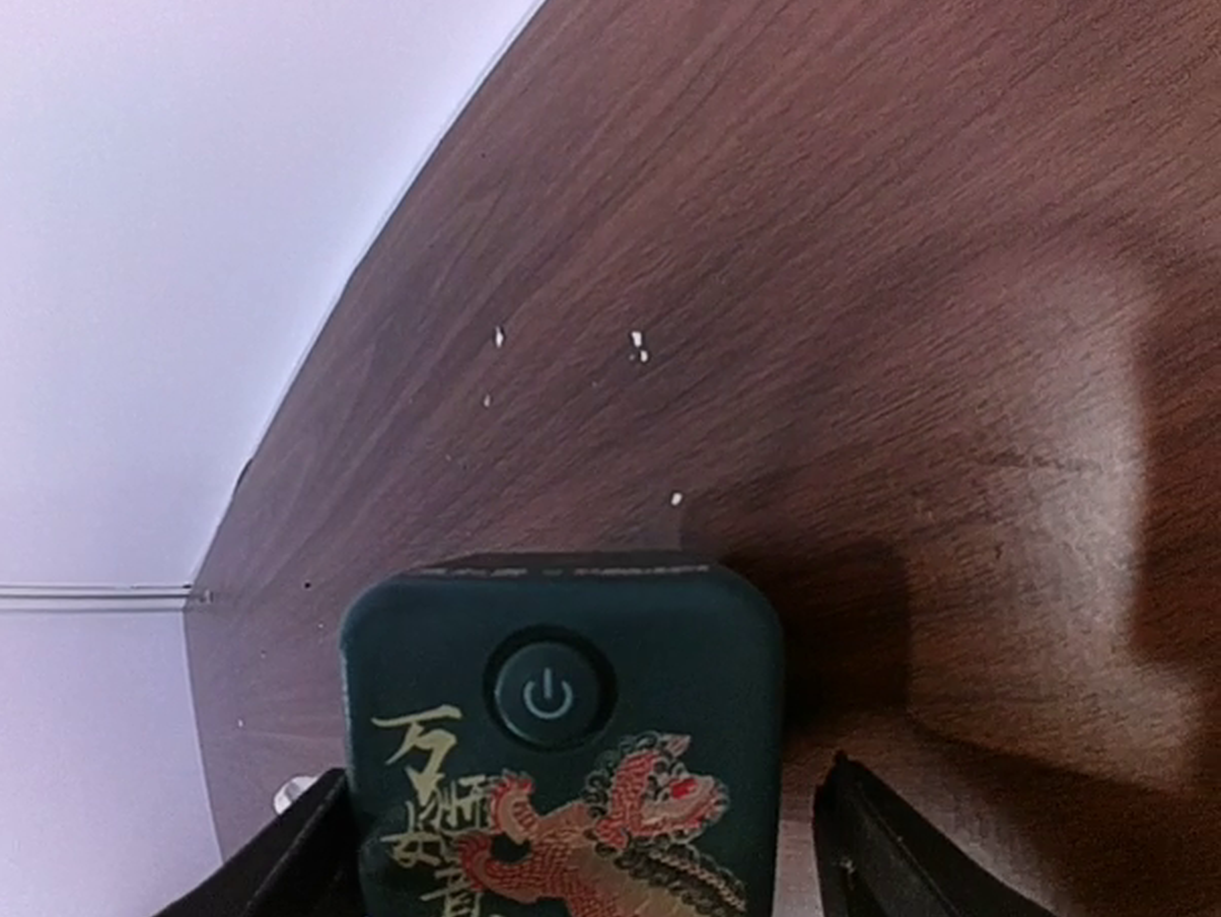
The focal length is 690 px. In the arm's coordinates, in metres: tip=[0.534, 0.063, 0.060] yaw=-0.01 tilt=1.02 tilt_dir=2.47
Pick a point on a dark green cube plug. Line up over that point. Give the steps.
Dark green cube plug: pixel (562, 741)
Where the gripper would land: (592, 810)
Error right in the picture ≈ 0.014 m (measured in the arm's xy plane; from this camera angle, the point appears left of the landing spot)
Error up in the picture ≈ 0.017 m
Picture right, in the arm's axes = (cos(yaw), sin(yaw)) = (cos(-0.01), sin(-0.01)) = (1.000, -0.010)
Picture up, in the arm's axes = (-sin(yaw), cos(yaw)) = (0.010, 1.000)
Move = error right × picture right + error up × picture up = 0.014 × (1.000, -0.010) + 0.017 × (0.010, 1.000) = (0.014, 0.017) m
Target = tip + move = (0.534, 0.063) + (0.014, 0.017) = (0.548, 0.080) m
Length of the move = √(0.014² + 0.017²) = 0.022 m
Already lined up (within 0.02 m)? 0.022 ≥ 0.02, so no
